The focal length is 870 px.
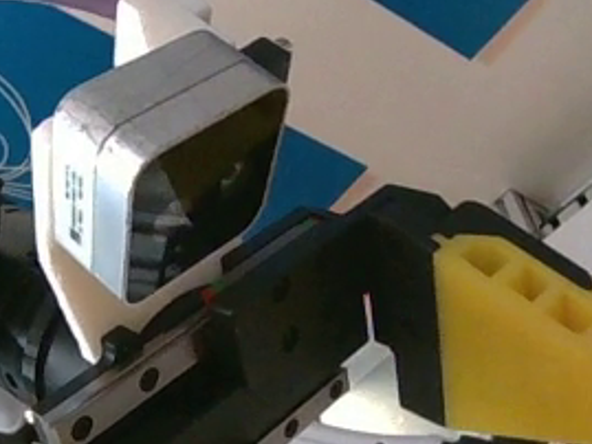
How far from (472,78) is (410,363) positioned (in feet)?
1.624

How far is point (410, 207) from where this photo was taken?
22.9 centimetres

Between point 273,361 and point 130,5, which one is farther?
point 273,361

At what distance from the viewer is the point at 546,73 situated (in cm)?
70.4

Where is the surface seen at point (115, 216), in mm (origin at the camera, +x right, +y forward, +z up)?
(-32, 151, 1)

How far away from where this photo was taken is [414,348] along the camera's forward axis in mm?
236

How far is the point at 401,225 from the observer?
0.224 meters

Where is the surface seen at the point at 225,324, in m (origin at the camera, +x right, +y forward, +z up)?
(-0.017, 0.204, -0.024)

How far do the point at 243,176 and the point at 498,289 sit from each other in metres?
0.075

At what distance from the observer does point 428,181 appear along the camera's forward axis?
770 mm

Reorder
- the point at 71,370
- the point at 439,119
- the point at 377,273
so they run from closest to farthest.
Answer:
the point at 71,370 → the point at 377,273 → the point at 439,119

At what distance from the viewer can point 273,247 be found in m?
0.223

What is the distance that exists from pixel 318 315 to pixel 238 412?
33 millimetres

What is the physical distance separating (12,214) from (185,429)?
0.323 feet

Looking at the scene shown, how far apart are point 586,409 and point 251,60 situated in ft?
0.370

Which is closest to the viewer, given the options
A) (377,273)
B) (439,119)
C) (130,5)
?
(130,5)

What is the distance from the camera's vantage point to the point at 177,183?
0.508 feet

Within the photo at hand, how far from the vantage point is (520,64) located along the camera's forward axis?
0.697 metres

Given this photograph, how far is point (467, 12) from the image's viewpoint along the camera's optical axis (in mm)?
659

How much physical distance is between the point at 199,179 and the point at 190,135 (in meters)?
0.013

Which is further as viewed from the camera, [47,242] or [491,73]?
[491,73]

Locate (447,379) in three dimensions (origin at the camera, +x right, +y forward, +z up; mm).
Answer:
(40, 233, -42)

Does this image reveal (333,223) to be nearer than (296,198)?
Yes
